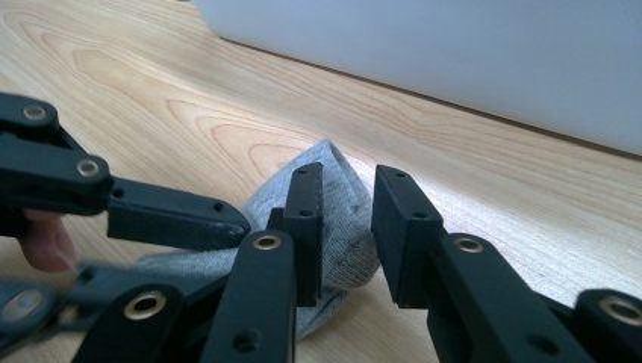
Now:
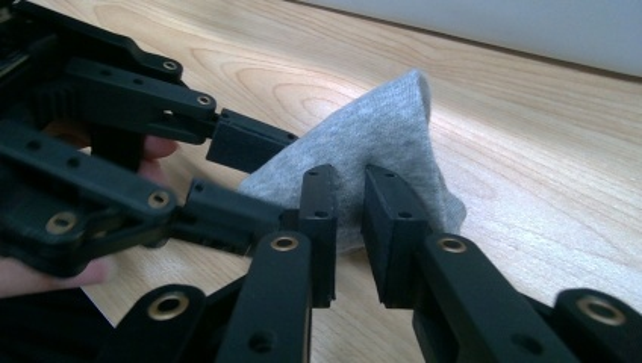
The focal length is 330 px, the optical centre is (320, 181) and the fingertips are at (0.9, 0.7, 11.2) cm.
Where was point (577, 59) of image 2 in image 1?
[574, 133]
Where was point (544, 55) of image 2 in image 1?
[538, 126]
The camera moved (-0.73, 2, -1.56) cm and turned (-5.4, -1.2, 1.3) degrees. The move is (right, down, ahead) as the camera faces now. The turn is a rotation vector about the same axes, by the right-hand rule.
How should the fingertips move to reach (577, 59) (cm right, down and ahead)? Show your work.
In image 1: (574, 133)
Lens distortion: small
Without the rotation = (574, 133) rotated by (5.4, 1.2, -1.3) degrees = (589, 94)
Parallax in y = 94 - 59 = 35 px
Pixels from centre = 94 - 181 = -87 px
Depth = (focal length * move down - pixels from centre * move ahead) / parallax = (330 * 2 - (-87) * (-1.56)) / 35 = (660 - 135.72) / 35 = 524.28 / 35 = 15.0 cm
Right of the camera = (x - centre x) * depth / focal length = (577 - 320) * 15.0 / 330 = 11.7 cm
Down from the camera = (y - centre y) * depth / focal length = (59 - 181) * 15.0 / 330 = -5.5 cm
From the fingertips = (right, down, depth) - fingertips = (11.7, -5.5, 15.0) - (0.9, 0.7, 11.2) = (10.8, -6.2, 3.8) cm
If I closed now, would that point be between the fingertips? no
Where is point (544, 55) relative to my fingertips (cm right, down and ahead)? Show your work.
In image 1: (538, 126)
Lens distortion: small
Without the rotation = (538, 126) rotated by (5.4, 1.2, -1.3) degrees = (551, 87)
Parallax in y = 87 - 55 = 32 px
Pixels from centre = 87 - 181 = -94 px
Depth = (focal length * move down - pixels from centre * move ahead) / parallax = (330 * 2 - (-94) * (-1.56)) / 32 = (660 - 146.64) / 32 = 513.36 / 32 = 16.0 cm
Right of the camera: about 11.0 cm
Down from the camera: about -6.2 cm
From the fingertips = (right, down, depth) - fingertips = (11.0, -6.2, 16.0) - (0.9, 0.7, 11.2) = (10.1, -6.9, 4.8) cm
If I closed now, would that point be between the fingertips? no
